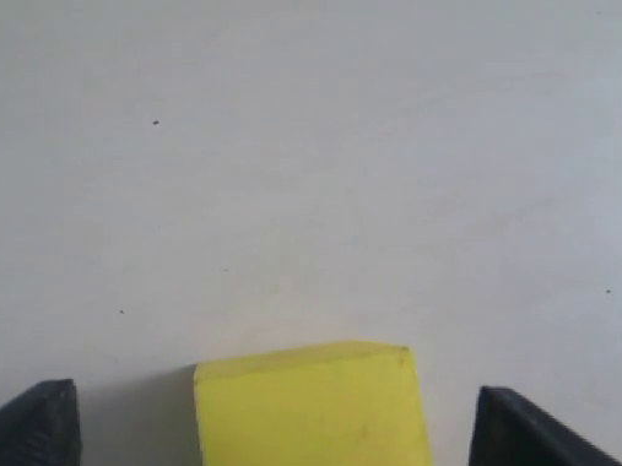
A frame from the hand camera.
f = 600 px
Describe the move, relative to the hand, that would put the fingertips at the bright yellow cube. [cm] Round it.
1 cm to the right, 3 cm down and 3 cm forward in the hand's frame.
